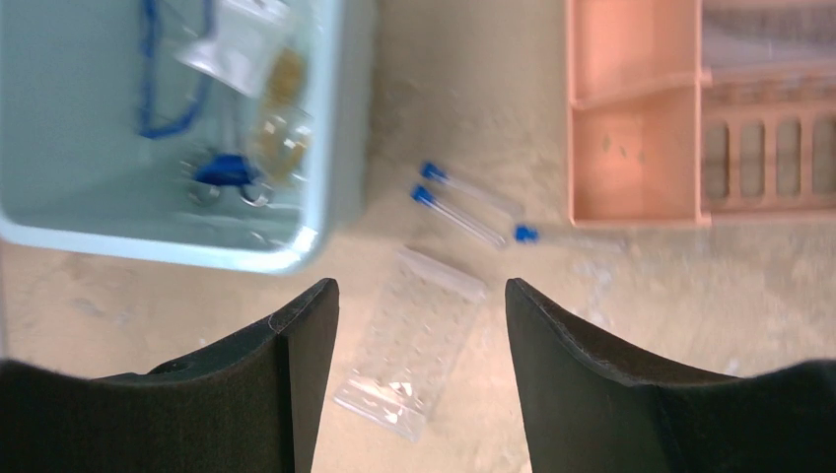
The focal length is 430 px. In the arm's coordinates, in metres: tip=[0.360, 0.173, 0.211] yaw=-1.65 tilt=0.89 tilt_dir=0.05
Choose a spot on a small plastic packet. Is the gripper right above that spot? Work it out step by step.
Small plastic packet: pixel (434, 296)
Spot straight below the gripper: (465, 257)
Gap right in the image ≈ -0.027 m
Gap up in the image ≈ -0.031 m
Image right, in the arm's axes = (cos(yaw), sin(yaw)) = (cos(-1.65), sin(-1.65)) = (-0.079, -0.997)
Image up, in the arm's axes = (-sin(yaw), cos(yaw)) = (0.997, -0.079)
Move = gap right · image right + gap up · image up = -0.027 · (-0.079, -0.997) + (-0.031) · (0.997, -0.079) = (-0.029, 0.029) m
Target = tip + move = (0.360, 0.173) + (-0.029, 0.029) = (0.331, 0.202) m
Length of the move = √((-0.029)² + 0.029²) = 0.041 m
Lined up (within 0.02 m)? 0.041 ≥ 0.02, so no
